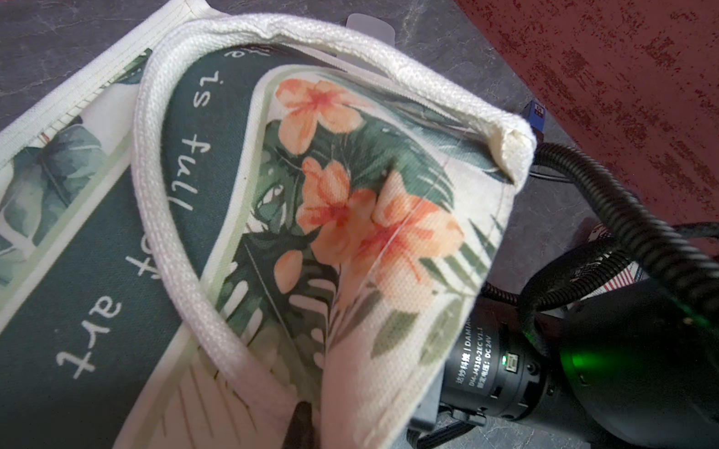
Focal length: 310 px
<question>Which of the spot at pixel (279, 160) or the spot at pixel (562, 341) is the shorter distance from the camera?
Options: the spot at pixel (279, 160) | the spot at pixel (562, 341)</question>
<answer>the spot at pixel (279, 160)</answer>
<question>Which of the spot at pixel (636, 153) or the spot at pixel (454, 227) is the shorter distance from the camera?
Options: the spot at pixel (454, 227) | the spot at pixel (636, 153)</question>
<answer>the spot at pixel (454, 227)</answer>
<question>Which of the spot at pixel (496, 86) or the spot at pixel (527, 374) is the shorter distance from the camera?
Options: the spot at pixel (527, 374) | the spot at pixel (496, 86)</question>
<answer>the spot at pixel (527, 374)</answer>
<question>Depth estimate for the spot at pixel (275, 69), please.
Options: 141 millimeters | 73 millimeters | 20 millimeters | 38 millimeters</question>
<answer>141 millimeters</answer>
